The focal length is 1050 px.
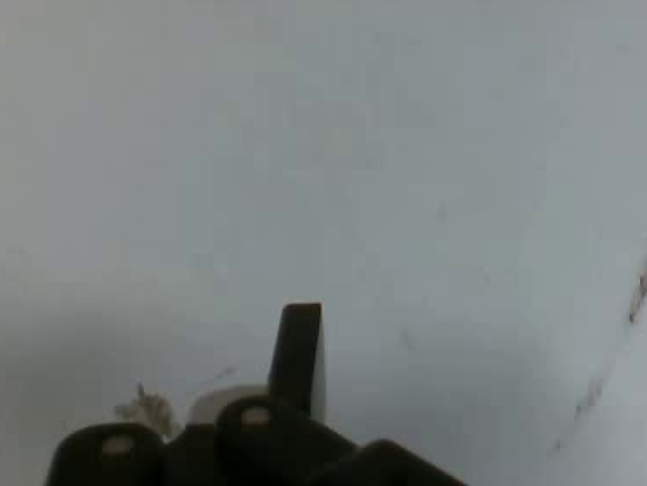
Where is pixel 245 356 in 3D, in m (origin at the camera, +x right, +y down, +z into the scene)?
(-0.021, 0.031, 0.292)

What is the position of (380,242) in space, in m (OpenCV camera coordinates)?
(0.016, 0.000, 0.295)

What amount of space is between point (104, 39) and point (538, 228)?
0.448 feet

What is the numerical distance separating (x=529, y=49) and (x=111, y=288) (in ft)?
0.452

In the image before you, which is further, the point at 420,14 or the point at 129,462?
the point at 420,14

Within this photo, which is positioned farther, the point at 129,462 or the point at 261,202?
the point at 261,202

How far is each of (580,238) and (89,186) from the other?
0.140m

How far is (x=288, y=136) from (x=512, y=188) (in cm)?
6.6

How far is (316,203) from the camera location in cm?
29.8

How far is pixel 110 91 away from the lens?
12.02 inches

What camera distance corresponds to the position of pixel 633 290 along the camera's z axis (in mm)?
290

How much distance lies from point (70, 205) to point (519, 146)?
0.129 metres

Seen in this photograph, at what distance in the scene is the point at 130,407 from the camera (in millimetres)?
291

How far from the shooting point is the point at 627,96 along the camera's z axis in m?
0.299

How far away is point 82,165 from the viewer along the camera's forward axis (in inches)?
11.91

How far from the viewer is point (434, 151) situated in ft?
0.980

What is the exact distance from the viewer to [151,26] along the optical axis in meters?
0.308

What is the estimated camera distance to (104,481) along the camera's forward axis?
123 millimetres

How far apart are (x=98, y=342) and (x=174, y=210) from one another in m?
0.042

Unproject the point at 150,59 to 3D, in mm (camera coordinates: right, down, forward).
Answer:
(-50, -53, 306)
